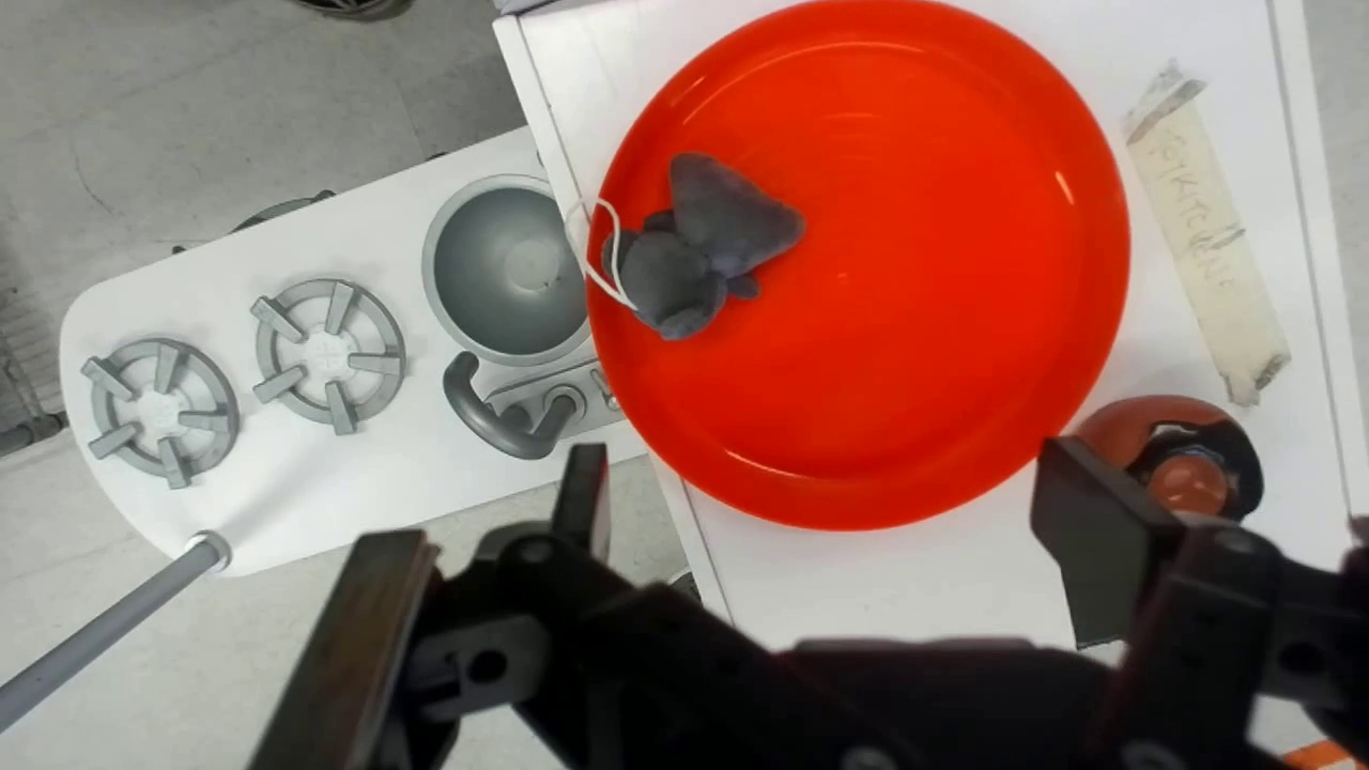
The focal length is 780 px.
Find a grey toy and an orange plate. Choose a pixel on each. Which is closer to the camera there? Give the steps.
Grey toy: at (729, 228), depth ≈ 25.8 cm
Orange plate: at (867, 391), depth ≈ 29.4 cm
Compare the depths: 25.8 < 29.4
Closer: grey toy
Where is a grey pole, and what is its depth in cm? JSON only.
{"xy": [116, 621], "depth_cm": 62.0}
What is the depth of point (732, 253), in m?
0.261
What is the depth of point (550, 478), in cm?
71.8
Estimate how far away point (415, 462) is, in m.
0.718
